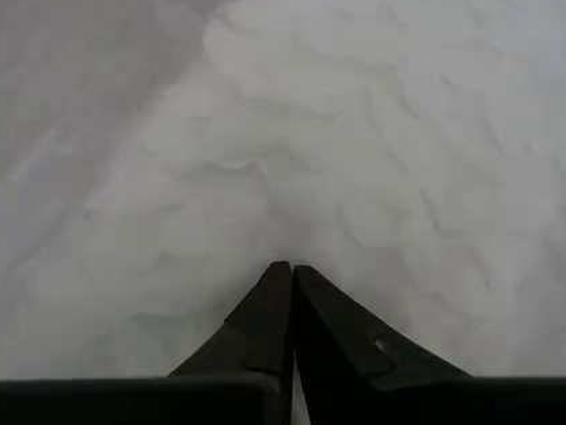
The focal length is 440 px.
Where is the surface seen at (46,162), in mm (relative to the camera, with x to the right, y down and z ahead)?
(-54, -11, 96)

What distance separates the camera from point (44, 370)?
0.092m

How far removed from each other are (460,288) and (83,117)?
0.320ft

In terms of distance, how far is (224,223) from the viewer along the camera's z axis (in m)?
0.101

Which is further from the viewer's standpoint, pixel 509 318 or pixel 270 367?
pixel 509 318

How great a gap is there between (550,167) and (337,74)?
5.8cm

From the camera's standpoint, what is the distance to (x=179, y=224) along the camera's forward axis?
0.327ft

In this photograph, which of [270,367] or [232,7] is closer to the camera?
[270,367]

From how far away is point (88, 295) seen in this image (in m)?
0.095

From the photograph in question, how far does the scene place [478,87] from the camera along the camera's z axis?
0.113 m

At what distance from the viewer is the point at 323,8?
109mm

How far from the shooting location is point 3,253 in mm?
93

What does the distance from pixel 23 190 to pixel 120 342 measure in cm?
4.1

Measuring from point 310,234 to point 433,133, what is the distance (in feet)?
0.130

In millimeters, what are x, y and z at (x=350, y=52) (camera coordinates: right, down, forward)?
(16, -39, 109)

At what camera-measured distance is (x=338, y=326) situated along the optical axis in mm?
75

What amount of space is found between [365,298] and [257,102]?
53 mm

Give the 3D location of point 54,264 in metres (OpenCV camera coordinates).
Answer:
(-0.051, 0.012, 0.095)

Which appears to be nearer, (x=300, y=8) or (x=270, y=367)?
(x=270, y=367)

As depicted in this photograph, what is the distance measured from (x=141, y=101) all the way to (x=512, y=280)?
9.8 centimetres

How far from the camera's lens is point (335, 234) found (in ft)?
0.343
